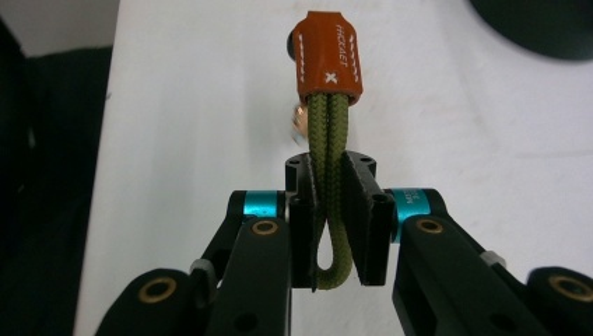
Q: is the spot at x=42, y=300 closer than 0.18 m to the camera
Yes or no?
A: no
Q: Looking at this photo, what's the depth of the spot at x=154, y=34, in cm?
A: Looks like 22.8 cm.
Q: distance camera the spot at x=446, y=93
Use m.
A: The camera is 0.231 m from the spot at x=446, y=93.
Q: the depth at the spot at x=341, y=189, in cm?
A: Depth: 10.5 cm.
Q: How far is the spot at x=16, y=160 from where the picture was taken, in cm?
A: The spot at x=16, y=160 sits about 31.3 cm away.
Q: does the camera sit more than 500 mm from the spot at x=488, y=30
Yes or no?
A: no
